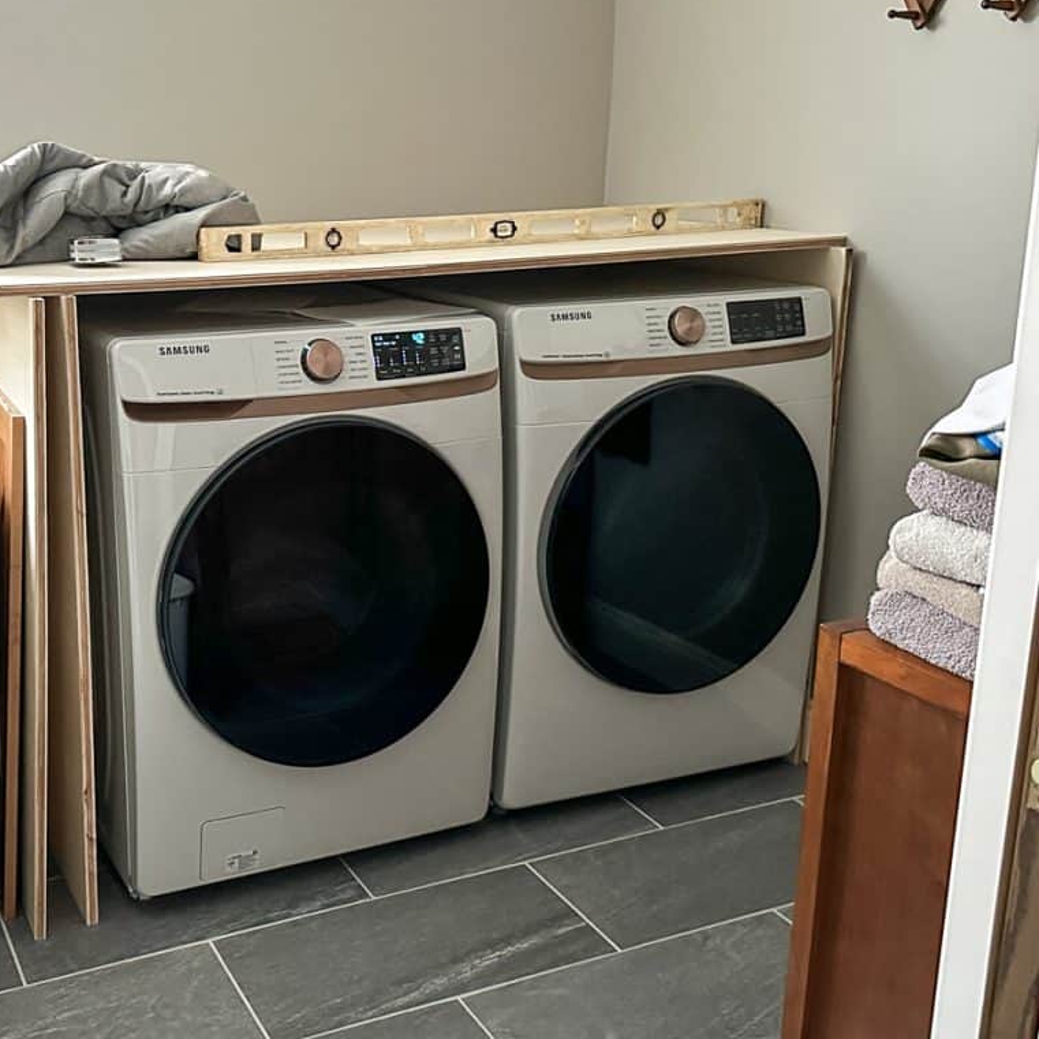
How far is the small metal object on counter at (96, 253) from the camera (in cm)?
206.4
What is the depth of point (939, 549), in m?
1.27
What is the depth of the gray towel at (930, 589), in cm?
128.9
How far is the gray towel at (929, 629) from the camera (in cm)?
130.9
